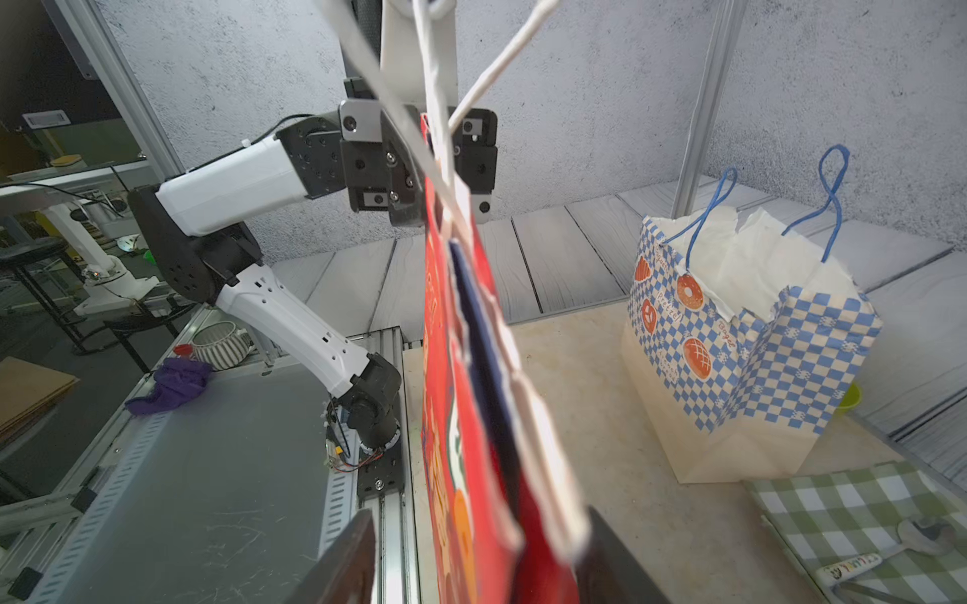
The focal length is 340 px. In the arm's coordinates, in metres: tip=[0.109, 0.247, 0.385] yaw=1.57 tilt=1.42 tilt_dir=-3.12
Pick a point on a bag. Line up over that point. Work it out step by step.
Bag: at (753, 325)
Where the gripper would land: (480, 514)
Error right in the image ~ 0.256 m
Error up in the image ~ 0.222 m
Image right, in the arm's axes = (cos(yaw), sin(yaw)) = (cos(1.57), sin(1.57)) = (0.001, 1.000)
Image up, in the arm's axes = (-sin(yaw), cos(yaw)) = (-1.000, 0.001)
Move = error right * image right + error up * image up = 0.256 * (0.001, 1.000) + 0.222 * (-1.000, 0.001) = (-0.222, 0.256) m
Goal = tip + move = (0.109, 0.247) + (-0.222, 0.256) = (-0.113, 0.503) m
Length of the move = sqrt((-0.222)**2 + 0.256**2) = 0.339 m
Lined up to begin with (within 0.02 m)? 0.339 >= 0.02, so no
